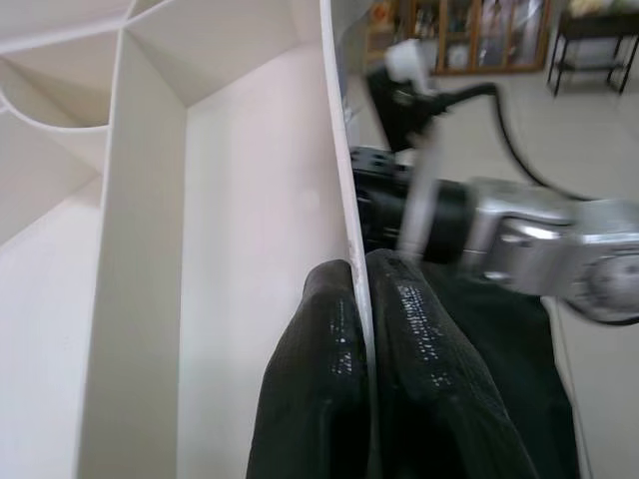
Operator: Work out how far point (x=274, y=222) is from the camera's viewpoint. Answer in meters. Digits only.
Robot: 0.16
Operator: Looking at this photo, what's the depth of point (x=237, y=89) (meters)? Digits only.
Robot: 0.20
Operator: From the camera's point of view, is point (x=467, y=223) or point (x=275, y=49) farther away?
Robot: point (x=467, y=223)
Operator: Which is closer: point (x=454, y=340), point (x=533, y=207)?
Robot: point (x=454, y=340)
